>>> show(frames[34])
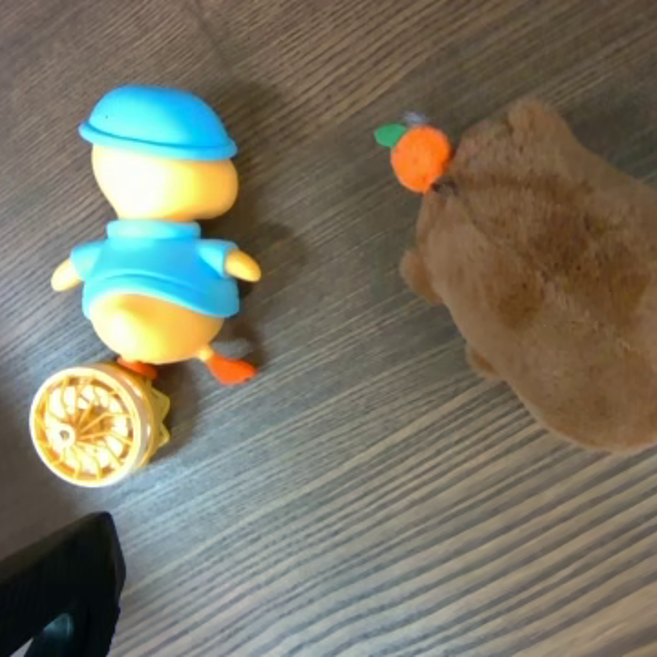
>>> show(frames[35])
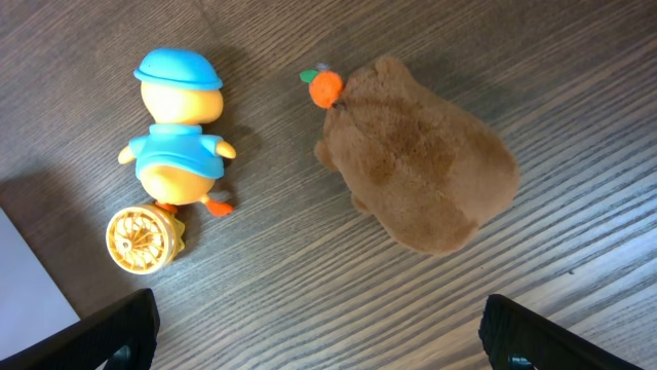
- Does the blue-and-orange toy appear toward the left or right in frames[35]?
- Left.
